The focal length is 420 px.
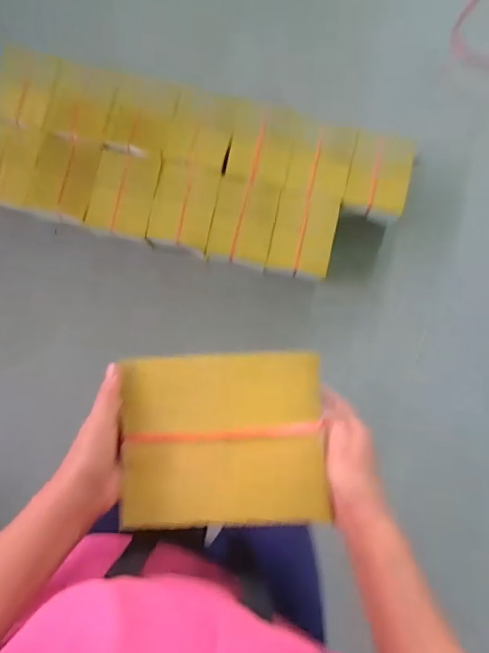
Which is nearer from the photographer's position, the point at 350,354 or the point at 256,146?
the point at 256,146

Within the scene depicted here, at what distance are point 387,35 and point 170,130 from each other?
0.729 metres

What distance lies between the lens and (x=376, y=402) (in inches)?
47.36

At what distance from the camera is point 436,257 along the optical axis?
123.5cm

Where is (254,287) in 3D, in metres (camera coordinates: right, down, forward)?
(0.028, -0.105, 1.104)

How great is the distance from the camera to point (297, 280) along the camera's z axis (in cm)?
110.1

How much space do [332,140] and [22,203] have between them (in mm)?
828

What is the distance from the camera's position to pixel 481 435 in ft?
3.853

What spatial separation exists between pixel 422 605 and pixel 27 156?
1200mm

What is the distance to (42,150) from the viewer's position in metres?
1.079

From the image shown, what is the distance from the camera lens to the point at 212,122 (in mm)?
1058

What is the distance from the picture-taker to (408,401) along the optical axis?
3.940ft

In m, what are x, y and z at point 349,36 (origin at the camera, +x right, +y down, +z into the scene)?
(0.319, -0.880, 1.237)

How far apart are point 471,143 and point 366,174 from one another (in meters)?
0.408

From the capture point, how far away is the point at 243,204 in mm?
1065

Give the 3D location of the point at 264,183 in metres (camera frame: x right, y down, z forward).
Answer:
(0.052, -0.369, 1.066)

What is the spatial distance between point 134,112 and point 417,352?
1001 millimetres

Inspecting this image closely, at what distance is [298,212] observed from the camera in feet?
3.515

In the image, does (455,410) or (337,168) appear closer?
(337,168)

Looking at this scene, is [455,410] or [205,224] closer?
[205,224]

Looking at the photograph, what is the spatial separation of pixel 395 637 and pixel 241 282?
842 millimetres
